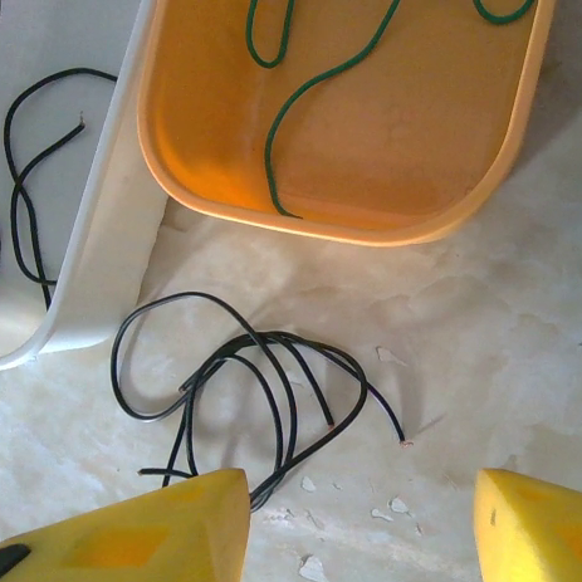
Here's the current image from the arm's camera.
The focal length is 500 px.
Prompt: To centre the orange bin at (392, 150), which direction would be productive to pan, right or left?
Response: right

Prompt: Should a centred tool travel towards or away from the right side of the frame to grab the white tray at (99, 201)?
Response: away from

